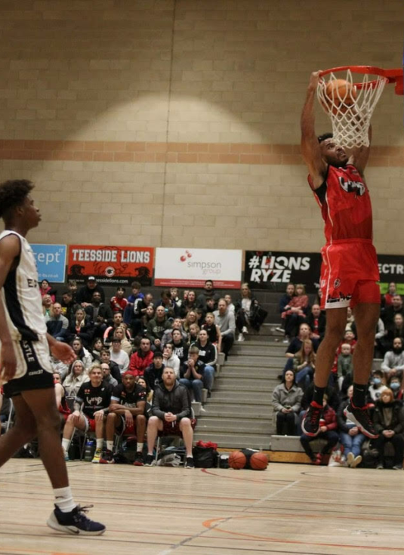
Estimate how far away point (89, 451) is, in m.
13.648
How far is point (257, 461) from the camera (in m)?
12.508
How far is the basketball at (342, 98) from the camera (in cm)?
712.1
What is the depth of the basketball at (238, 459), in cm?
1274.2
